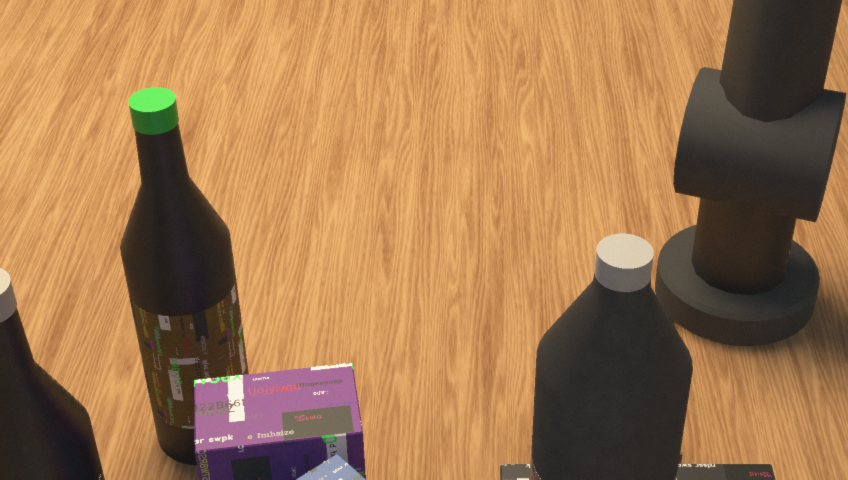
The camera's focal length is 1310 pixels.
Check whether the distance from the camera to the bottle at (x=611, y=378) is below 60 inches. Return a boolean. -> true
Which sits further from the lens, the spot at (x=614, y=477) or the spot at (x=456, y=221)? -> the spot at (x=456, y=221)
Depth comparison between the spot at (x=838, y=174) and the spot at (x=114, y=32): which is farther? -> the spot at (x=114, y=32)
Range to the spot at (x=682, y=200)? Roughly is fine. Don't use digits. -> forty-nine inches
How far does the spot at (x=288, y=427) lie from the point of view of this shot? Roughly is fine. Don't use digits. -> thirty-one inches
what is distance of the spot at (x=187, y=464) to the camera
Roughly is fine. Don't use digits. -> thirty-nine inches
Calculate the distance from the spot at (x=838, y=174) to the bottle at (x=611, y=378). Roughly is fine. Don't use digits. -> twenty-six inches
